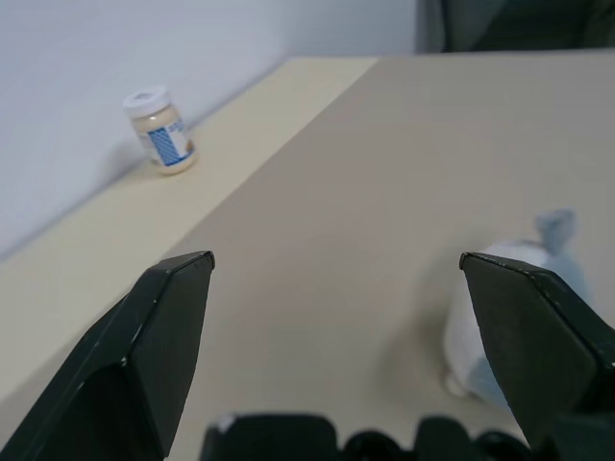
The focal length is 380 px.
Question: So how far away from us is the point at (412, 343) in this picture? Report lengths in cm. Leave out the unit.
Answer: 24.5

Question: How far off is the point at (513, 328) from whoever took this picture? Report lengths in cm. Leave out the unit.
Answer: 7.9

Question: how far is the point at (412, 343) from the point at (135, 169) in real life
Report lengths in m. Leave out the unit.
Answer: 0.503

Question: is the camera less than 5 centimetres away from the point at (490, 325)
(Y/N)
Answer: N

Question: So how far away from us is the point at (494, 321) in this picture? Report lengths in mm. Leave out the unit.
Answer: 87

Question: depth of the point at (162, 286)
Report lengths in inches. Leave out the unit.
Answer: 2.8

